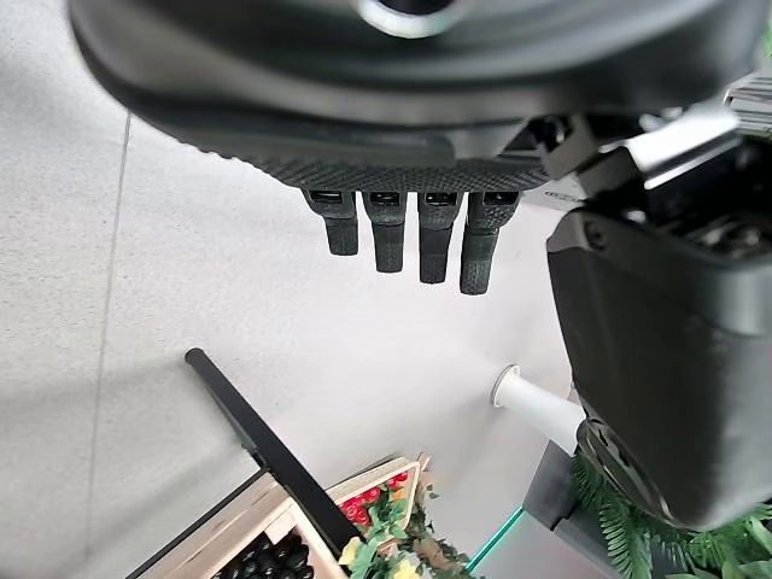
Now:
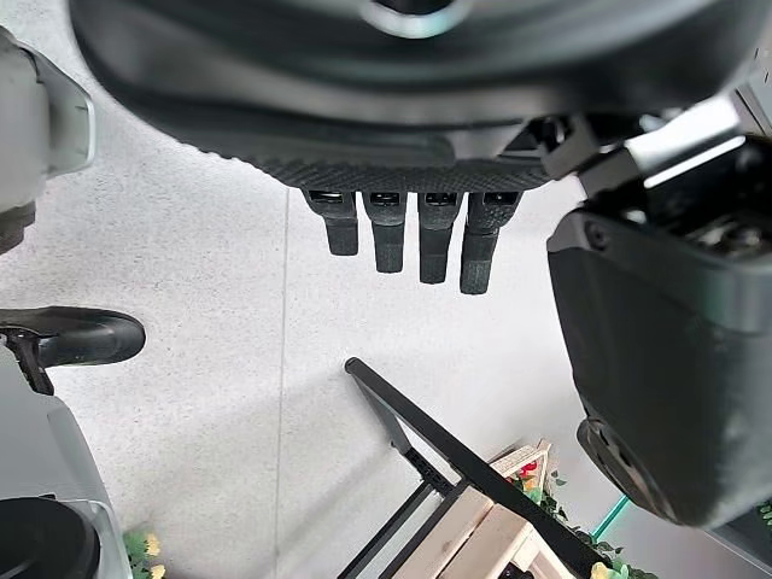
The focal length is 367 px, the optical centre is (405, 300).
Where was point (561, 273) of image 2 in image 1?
on the gripper
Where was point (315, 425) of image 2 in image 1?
[144, 415]
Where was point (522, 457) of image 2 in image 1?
[394, 468]
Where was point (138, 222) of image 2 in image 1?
out of view
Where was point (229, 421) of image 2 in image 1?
[31, 399]
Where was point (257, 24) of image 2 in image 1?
on the gripper
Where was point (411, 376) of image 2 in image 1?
[269, 375]
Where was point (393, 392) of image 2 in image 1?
[227, 383]
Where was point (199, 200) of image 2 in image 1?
[12, 158]
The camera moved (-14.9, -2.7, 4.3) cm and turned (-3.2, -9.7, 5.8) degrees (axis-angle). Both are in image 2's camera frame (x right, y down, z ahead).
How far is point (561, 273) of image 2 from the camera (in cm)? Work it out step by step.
In image 1: it moves with the camera, so can't triangulate
Depth by eye ~ 7.2 cm
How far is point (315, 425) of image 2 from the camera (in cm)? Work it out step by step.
In image 1: (144, 415)
Lens distortion: small
With the camera's turn undone = (144, 415) rotated by (3.2, 9.7, -5.8) degrees = (242, 403)
Parallax in x = 242 - 315 = -73 px
Pixels from centre = 242 - 405 = -163 px
Depth = (focal length * move right - pixels from centre * move ahead) / parallax = (367 * (-14.9) - (-163) * 4.3) / (-73) = (-5468.3 - (-700.9)) / (-73) = -4767.4 / (-73) = 65.3 cm
